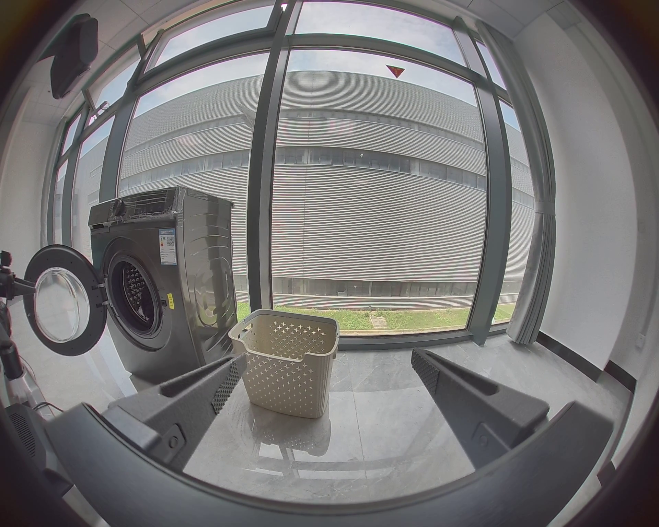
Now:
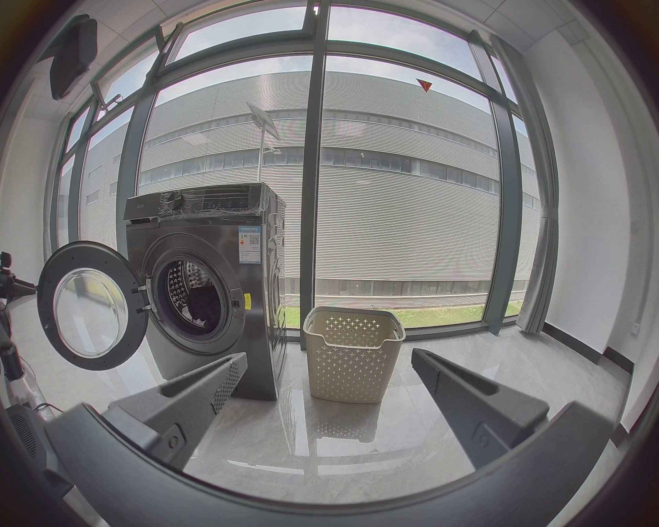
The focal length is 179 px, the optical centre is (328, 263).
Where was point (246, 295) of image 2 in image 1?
[169, 295]
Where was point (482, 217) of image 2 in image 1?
[465, 212]
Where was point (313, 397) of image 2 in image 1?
[251, 403]
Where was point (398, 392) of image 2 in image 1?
[346, 406]
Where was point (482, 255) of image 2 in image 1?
[465, 255]
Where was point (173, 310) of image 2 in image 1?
[127, 307]
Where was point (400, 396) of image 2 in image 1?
[347, 411]
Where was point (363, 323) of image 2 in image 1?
[308, 330]
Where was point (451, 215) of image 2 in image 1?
[425, 211]
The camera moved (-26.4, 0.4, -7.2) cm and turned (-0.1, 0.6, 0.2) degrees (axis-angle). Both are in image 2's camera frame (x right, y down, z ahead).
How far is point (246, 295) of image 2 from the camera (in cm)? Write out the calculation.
Match in image 1: (169, 295)
Lens distortion: too large to triangulate
Depth: about 52.5 cm
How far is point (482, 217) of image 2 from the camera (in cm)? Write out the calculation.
Match in image 1: (465, 212)
Lens distortion: too large to triangulate
Depth: about 105.8 cm
